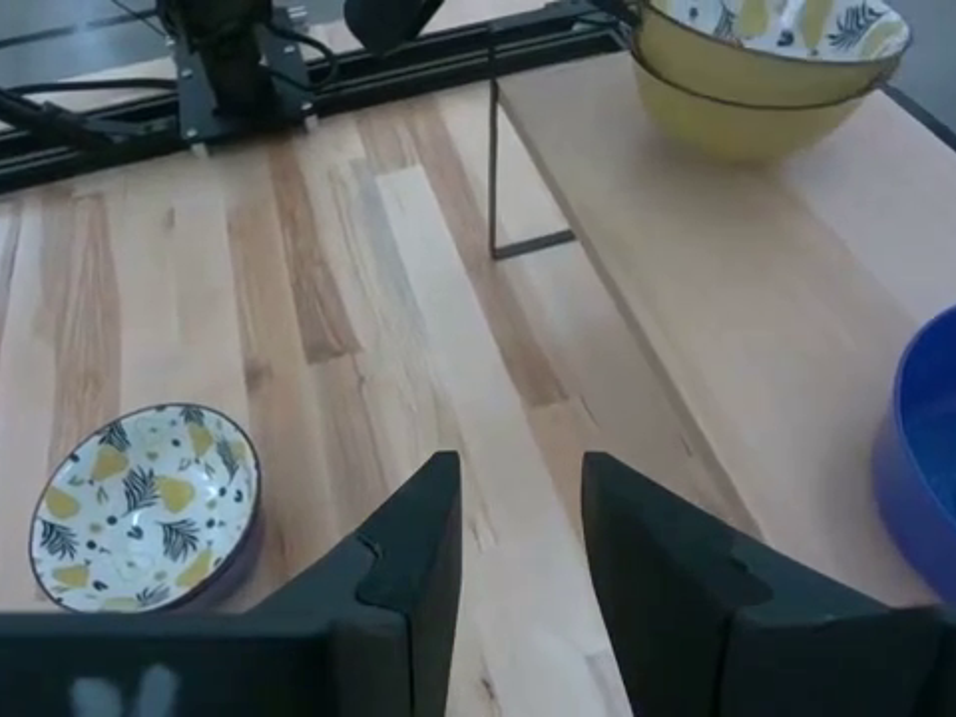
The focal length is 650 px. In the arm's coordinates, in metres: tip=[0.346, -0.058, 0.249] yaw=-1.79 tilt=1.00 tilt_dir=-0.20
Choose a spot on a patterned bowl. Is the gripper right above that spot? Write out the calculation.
Patterned bowl: pixel (144, 520)
Where the gripper would land: (499, 714)
Gap right in the image ≈ -0.207 m
Gap up in the image ≈ 0.101 m
Image right, in the arm's axes = (cos(yaw), sin(yaw)) = (cos(-1.79), sin(-1.79)) = (-0.217, -0.976)
Image up, in the arm's axes = (-sin(yaw), cos(yaw)) = (0.976, -0.217)
Move = gap right * image right + gap up * image up = -0.207 * (-0.217, -0.976) + 0.101 * (0.976, -0.217) = (0.143, 0.180) m
New position = tip + move = (0.346, -0.058) + (0.143, 0.180) = (0.489, 0.122) m
Distance to move = sqrt(0.143^2 + 0.180^2) = 0.230 m
Lined up (within 0.02 m)? 0.230 >= 0.02, so no
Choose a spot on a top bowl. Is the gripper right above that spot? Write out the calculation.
Top bowl: pixel (706, 52)
Where the gripper would land: (499, 714)
Gap right in the image ≈ 0.089 m
Gap up in the image ≈ 0.210 m
Image right, in the arm's axes = (cos(yaw), sin(yaw)) = (cos(-1.79), sin(-1.79)) = (-0.217, -0.976)
Image up, in the arm's axes = (-sin(yaw), cos(yaw)) = (0.976, -0.217)
Move = gap right * image right + gap up * image up = 0.089 * (-0.217, -0.976) + 0.210 * (0.976, -0.217) = (0.186, -0.132) m
New position = tip + move = (0.346, -0.058) + (0.186, -0.132) = (0.532, -0.190) m
Distance to move = sqrt(0.186^2 + (-0.132)^2) = 0.228 m
Lined up (within 0.02 m)? 0.228 >= 0.02, so no
